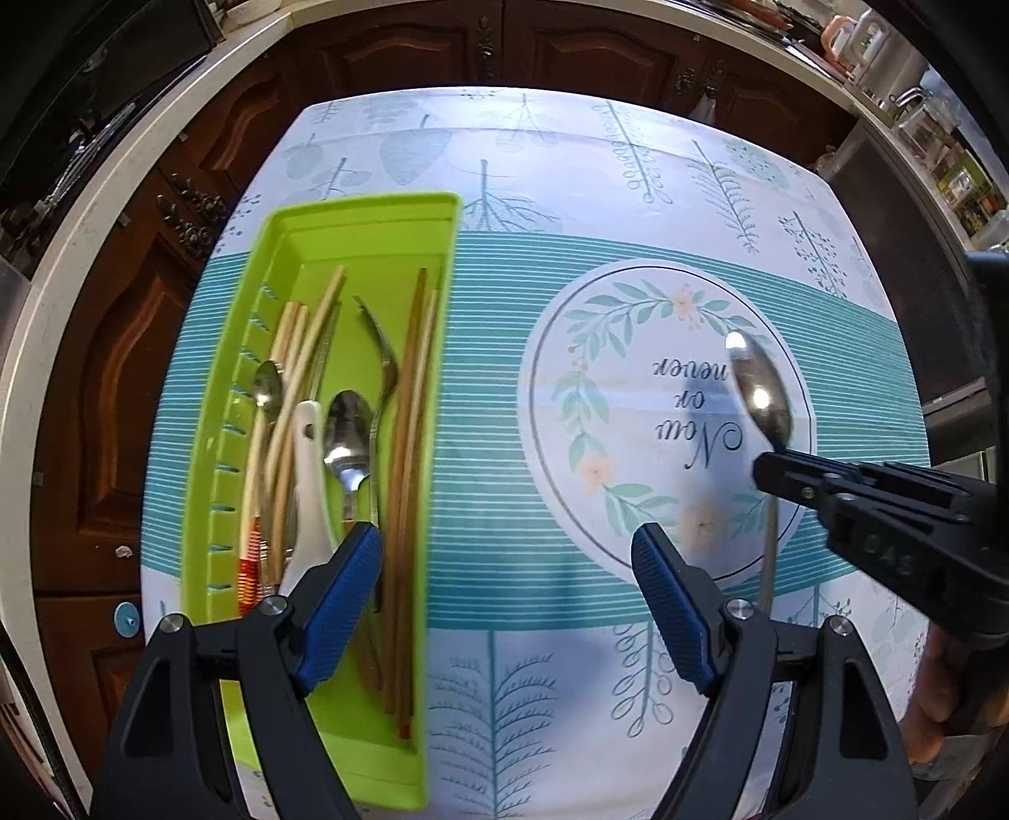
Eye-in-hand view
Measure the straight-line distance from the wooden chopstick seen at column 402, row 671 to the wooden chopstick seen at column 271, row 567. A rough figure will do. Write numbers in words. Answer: eight centimetres
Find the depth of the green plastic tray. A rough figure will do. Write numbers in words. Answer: twenty centimetres
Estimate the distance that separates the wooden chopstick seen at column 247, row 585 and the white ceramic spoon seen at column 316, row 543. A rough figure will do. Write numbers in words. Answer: five centimetres
